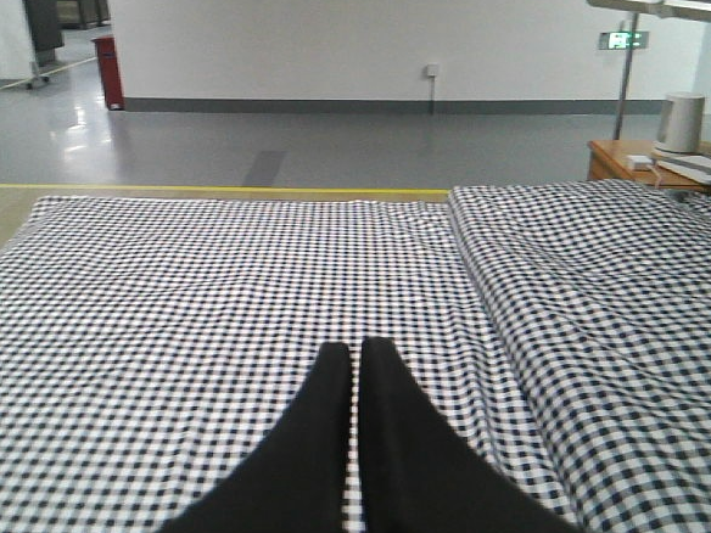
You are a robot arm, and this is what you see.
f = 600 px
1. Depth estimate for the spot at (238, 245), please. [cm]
127.4 centimeters
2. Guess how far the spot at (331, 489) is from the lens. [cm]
7.1 centimeters
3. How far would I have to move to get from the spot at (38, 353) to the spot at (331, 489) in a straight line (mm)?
1002 millimeters
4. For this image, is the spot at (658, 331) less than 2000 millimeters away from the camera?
yep
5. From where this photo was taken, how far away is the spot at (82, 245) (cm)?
130.3 centimeters
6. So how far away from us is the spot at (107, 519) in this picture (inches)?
25.9 inches
